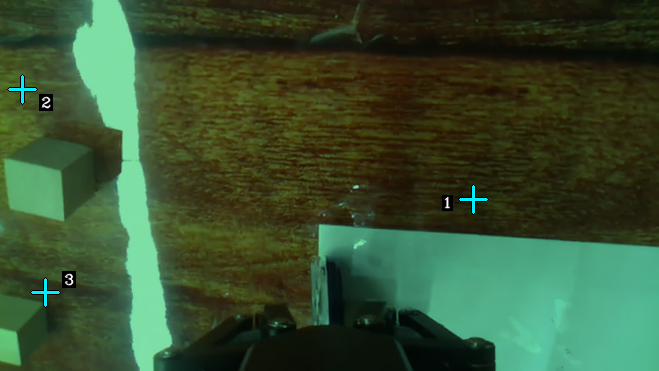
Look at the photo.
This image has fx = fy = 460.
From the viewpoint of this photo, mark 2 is 24.9 cm away.
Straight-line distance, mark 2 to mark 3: 14.0 cm.
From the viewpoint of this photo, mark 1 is 25.6 cm away.
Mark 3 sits 31.1 cm from the camera.
